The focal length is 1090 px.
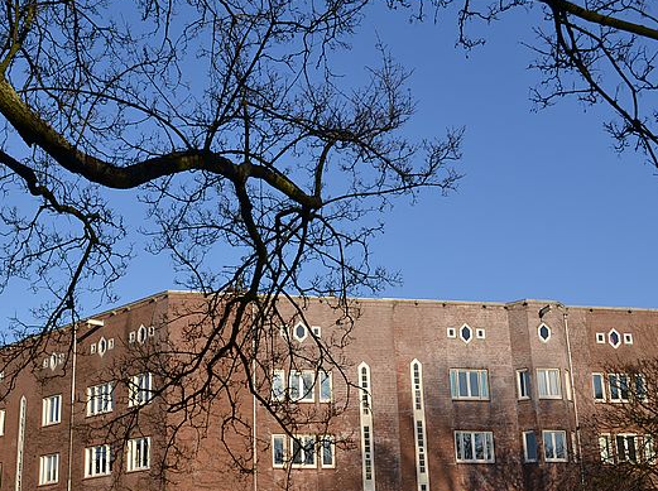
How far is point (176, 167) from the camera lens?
7.85 m

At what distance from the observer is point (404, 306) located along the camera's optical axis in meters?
51.5

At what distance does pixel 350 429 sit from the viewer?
4842 cm

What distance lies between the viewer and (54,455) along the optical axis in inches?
2006

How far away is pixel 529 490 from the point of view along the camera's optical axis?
50.1 metres

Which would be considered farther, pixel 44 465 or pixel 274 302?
pixel 44 465

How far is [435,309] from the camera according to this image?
52029mm

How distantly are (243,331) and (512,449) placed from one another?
41.9 metres

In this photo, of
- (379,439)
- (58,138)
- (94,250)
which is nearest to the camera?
(58,138)

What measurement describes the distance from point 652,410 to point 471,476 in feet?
35.5

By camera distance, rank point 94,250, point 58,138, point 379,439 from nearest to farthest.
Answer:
point 58,138 < point 94,250 < point 379,439

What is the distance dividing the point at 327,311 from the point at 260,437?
7025 millimetres

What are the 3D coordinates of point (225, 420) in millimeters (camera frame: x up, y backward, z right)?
(-1512, -9270, -890)

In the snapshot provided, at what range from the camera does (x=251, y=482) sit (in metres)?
46.1

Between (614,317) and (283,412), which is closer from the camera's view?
(283,412)

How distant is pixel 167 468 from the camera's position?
8.86 m

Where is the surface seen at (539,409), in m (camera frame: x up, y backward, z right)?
(-7.59, -50.86, 9.70)

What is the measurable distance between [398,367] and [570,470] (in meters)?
9.00

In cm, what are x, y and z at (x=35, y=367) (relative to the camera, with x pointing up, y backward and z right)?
(-95, -824, -227)

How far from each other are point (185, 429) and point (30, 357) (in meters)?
34.9

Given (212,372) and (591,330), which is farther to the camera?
(591,330)

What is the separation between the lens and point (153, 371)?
8107mm

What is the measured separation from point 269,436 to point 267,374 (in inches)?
1510
